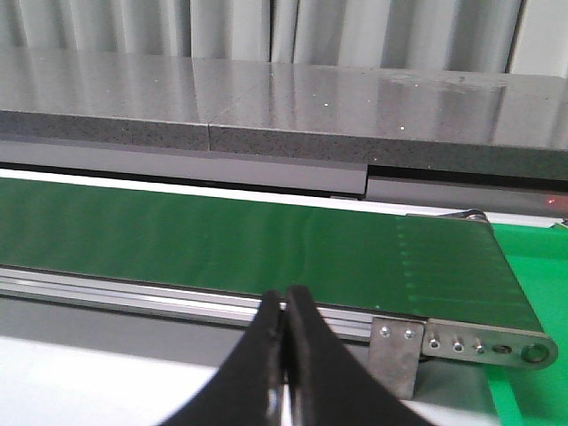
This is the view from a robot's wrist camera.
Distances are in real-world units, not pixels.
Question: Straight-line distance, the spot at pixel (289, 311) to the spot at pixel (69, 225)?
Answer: 35.1 cm

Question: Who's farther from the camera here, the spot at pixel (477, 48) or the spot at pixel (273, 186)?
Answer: the spot at pixel (477, 48)

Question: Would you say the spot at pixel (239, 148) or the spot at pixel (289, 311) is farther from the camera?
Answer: the spot at pixel (239, 148)

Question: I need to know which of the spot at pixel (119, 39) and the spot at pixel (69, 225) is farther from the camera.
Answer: the spot at pixel (119, 39)

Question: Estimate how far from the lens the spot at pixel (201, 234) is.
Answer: 38.5 cm

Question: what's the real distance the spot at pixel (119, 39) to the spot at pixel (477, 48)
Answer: 99.7 cm

